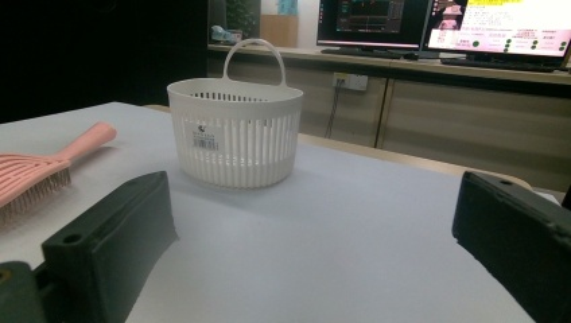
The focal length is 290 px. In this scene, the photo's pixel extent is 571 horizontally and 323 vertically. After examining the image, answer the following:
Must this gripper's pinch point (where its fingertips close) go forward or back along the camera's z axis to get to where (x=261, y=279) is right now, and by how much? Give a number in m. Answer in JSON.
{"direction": "forward", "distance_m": 0.099}

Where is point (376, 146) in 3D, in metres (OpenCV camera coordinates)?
(0.479, -0.077, 1.535)

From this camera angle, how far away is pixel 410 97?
1398 millimetres

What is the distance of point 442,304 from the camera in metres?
0.198

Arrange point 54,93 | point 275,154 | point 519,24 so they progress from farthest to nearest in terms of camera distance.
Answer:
point 519,24 > point 54,93 > point 275,154

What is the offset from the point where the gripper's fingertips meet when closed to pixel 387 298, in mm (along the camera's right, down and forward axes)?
(62, 89, 89)

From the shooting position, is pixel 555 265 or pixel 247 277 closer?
pixel 555 265

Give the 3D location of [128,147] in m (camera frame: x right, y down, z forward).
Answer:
(-0.229, -0.020, 0.427)

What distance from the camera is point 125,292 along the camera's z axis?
2.59 inches

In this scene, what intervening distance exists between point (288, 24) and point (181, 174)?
2.892m

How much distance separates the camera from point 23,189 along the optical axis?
0.852 ft

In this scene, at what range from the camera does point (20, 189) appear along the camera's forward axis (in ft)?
0.845

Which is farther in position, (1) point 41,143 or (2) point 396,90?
(2) point 396,90

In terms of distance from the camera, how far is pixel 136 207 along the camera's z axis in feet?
0.227

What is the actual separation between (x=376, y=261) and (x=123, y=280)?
0.208m

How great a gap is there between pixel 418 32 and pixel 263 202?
161.7 cm

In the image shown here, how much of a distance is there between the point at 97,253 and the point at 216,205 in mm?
246

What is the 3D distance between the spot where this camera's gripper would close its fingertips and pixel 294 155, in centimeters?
24.4

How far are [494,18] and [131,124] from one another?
1652mm

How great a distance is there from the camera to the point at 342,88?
147.4cm

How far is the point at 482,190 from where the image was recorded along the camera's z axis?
7.7 centimetres

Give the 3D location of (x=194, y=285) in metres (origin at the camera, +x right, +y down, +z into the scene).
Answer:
(-0.063, 0.088, 0.204)

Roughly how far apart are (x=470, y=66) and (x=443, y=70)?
0.515 feet

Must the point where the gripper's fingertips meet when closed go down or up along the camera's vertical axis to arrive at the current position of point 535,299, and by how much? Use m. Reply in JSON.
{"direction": "down", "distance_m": 0.025}

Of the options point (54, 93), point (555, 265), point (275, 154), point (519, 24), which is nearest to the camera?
point (555, 265)

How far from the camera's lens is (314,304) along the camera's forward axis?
0.194 m

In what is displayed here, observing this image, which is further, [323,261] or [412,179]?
[412,179]
